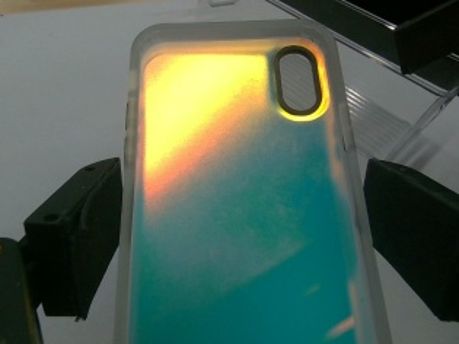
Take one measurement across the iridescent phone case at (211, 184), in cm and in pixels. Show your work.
Physical span ≈ 6.4 cm
Edge pixels: (126, 184), (359, 184)
Apparent span = 359 - 126 = 233 px
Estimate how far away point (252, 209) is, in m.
0.09
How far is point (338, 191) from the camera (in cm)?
8.5
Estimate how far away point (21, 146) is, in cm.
20.0
